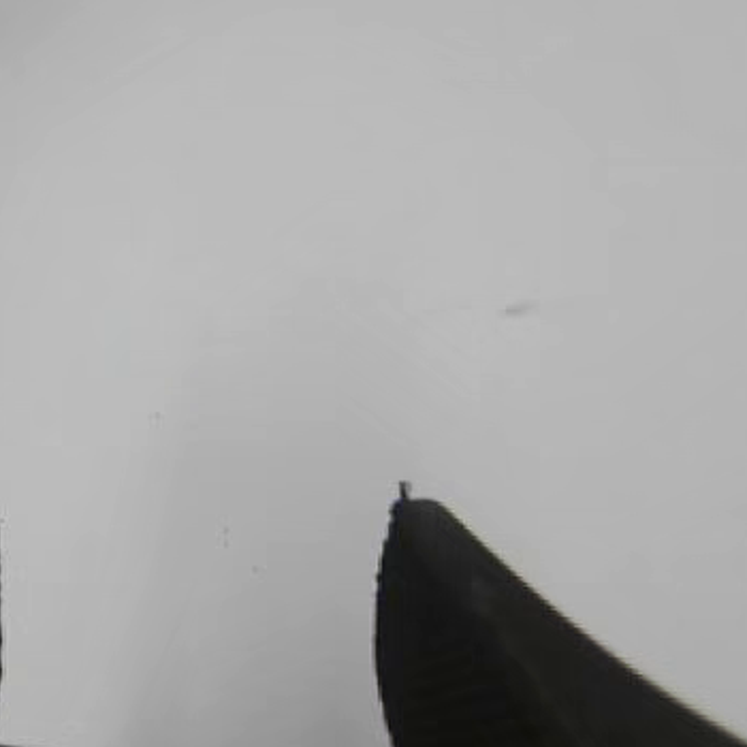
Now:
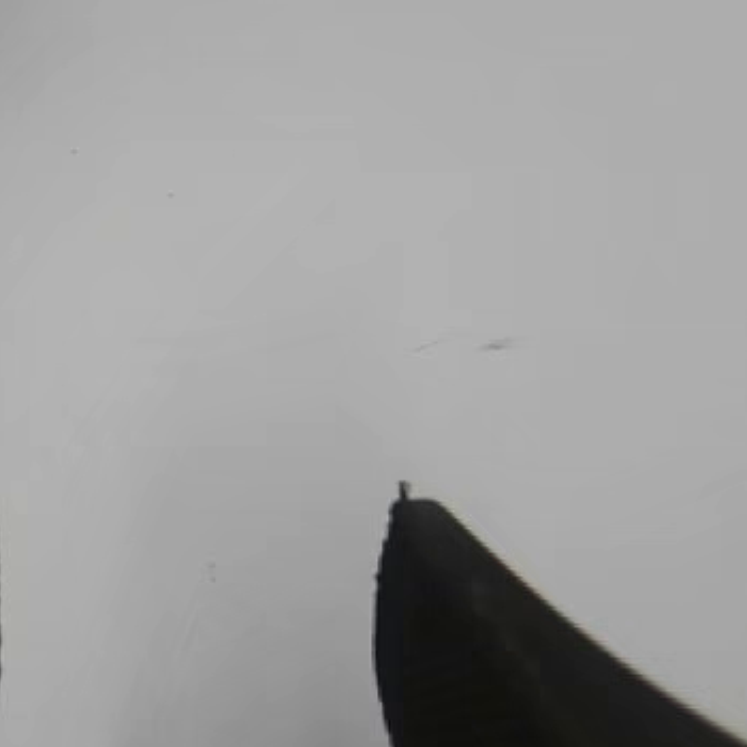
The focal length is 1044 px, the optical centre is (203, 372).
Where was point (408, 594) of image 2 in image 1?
on the gripper
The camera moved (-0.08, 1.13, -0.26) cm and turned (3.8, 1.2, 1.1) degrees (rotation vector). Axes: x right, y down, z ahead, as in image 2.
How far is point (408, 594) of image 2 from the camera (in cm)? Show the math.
Same point in image 1: it moves with the camera, so can't triangulate
Estimated depth ≈ 10.7 cm
